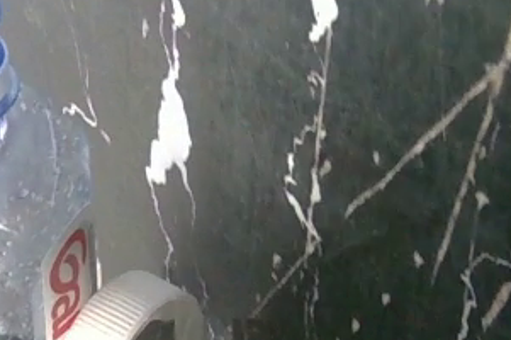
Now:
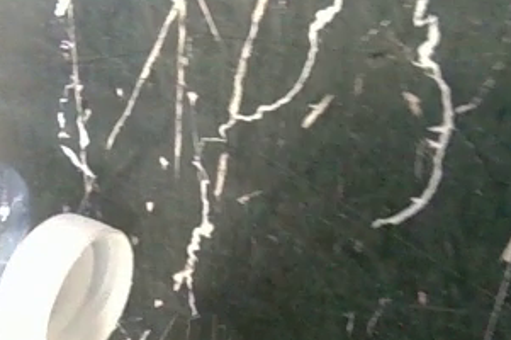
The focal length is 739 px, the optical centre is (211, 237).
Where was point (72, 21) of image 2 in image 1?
[328, 52]
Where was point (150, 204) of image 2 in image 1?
[386, 297]
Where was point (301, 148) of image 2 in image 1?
out of view
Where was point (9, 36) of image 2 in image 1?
[242, 46]
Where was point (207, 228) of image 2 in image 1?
out of view
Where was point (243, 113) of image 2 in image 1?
out of view
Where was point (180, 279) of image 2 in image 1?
out of view
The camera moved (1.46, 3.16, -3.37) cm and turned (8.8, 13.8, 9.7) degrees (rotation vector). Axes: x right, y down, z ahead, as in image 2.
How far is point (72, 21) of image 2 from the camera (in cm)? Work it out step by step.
Match in image 1: (328, 52)
Lens distortion: small
Without the rotation = (328, 52) rotated by (-8.8, -13.8, -9.7) degrees = (126, 168)
Parallax in y = 168 - 21 = 147 px
Pixels from centre = 168 - 237 = -69 px
Depth = (focal length * move down - pixels from centre * move ahead) / parallax = (739 * 3.16 - (-69) * (-3.37)) / 147 = (2335.24 - 232.53) / 147 = 2102.71 / 147 = 14.3 cm
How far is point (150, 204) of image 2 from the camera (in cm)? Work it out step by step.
Match in image 1: (386, 297)
Lens distortion: small
Without the rotation = (386, 297) rotated by (-8.8, -13.8, -9.7) degrees = (224, 395)
Parallax in y = 395 - 204 = 191 px
Pixels from centre = 395 - 237 = 158 px
Depth = (focal length * move down - pixels from centre * move ahead) / parallax = (739 * 3.16 - 158 * (-3.37)) / 191 = (2335.24 - (-532.46)) / 191 = 2867.7 / 191 = 15.0 cm
